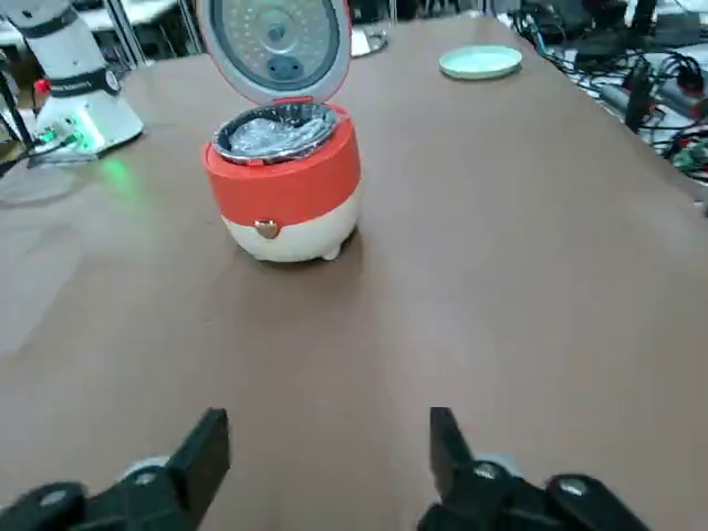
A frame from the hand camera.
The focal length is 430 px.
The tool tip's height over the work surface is 19.9 centimeters.
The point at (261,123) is 16.4 centimeters above the work surface.
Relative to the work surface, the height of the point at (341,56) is 19.8 centimeters.
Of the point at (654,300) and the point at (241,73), the point at (241,73) is higher.
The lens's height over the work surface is 34.1 centimeters.
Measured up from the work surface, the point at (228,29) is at 24.2 centimeters.
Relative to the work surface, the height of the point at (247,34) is 23.3 centimeters.
